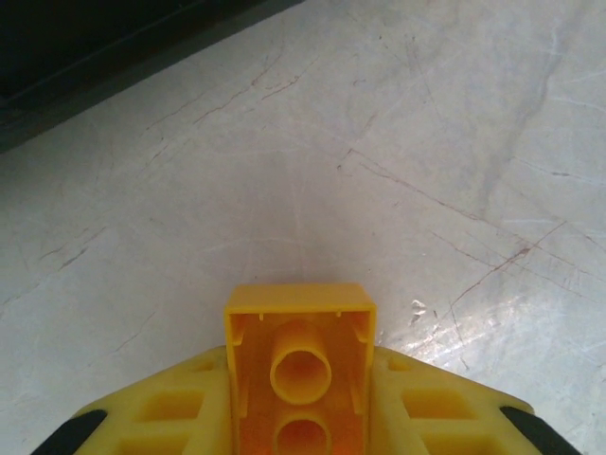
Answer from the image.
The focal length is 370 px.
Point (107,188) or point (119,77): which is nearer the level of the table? point (107,188)
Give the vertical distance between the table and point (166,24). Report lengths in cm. 3.3
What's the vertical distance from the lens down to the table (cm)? 10.1
